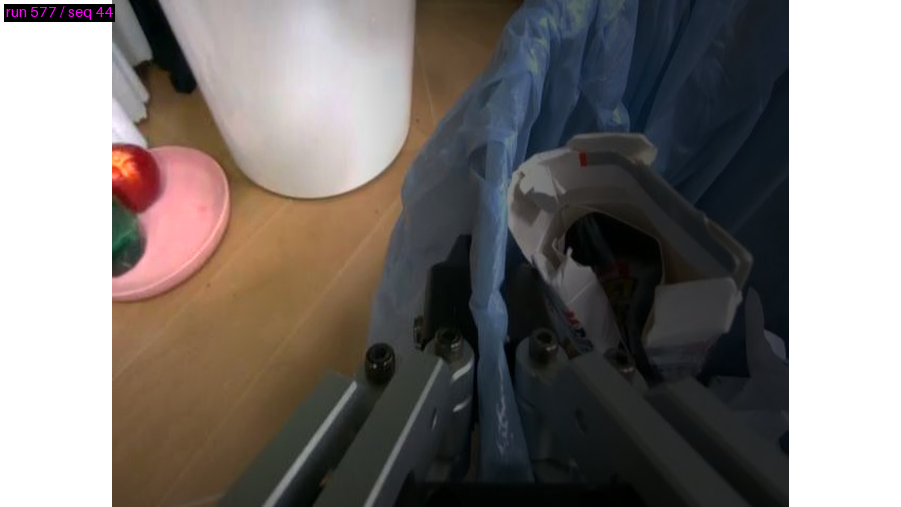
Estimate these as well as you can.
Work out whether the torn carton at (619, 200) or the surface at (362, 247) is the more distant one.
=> surface at (362, 247)
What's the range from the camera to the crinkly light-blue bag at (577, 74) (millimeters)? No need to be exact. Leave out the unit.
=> 147
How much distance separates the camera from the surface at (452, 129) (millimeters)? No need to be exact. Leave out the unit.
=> 123
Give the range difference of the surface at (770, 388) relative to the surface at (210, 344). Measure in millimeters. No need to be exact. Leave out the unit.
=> -313
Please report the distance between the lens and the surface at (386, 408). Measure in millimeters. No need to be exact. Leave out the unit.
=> 73
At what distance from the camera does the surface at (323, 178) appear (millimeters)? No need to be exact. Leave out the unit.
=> 551
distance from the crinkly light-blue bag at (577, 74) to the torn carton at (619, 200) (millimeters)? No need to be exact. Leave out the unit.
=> 44
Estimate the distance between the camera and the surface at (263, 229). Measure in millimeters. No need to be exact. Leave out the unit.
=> 549
